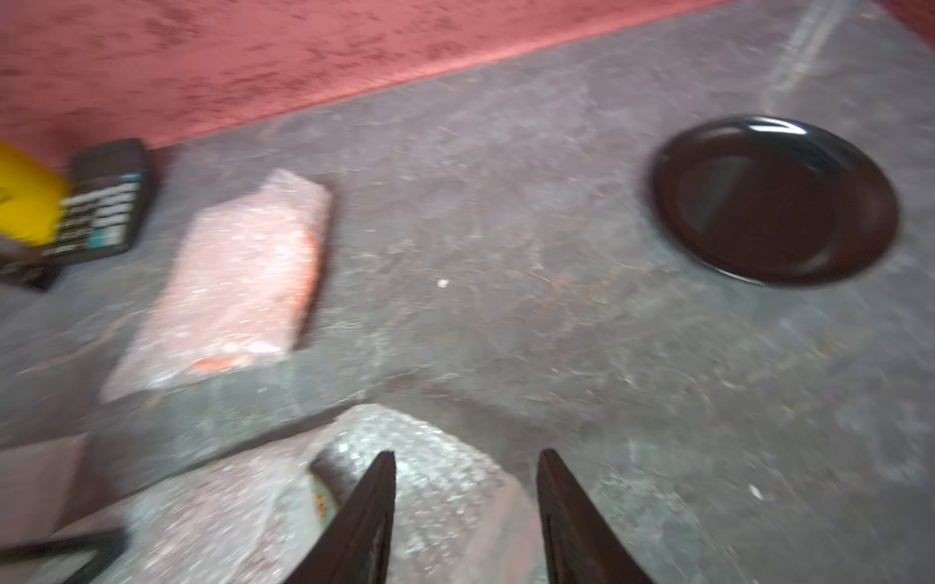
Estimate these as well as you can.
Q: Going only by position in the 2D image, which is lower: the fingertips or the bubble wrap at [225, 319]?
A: The fingertips.
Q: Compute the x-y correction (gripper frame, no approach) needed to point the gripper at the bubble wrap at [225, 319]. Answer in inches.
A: 7.5 in to the left, then 2.0 in down.
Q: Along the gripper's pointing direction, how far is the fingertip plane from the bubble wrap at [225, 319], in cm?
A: 16.0 cm.
